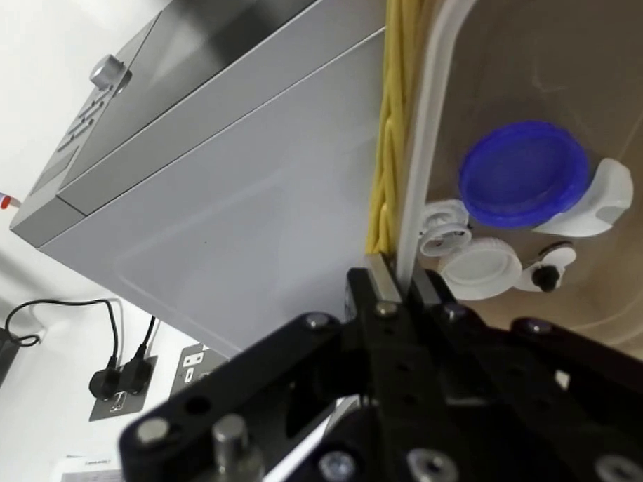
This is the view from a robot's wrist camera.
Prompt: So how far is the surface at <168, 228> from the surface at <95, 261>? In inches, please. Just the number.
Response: 3.2

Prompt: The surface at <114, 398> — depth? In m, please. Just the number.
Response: 0.717

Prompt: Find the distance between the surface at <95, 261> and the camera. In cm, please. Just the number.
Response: 34.5

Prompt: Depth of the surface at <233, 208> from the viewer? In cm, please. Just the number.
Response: 28.8

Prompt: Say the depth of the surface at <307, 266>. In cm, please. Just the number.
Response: 33.0

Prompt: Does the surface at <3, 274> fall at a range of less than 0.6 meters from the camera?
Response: No.

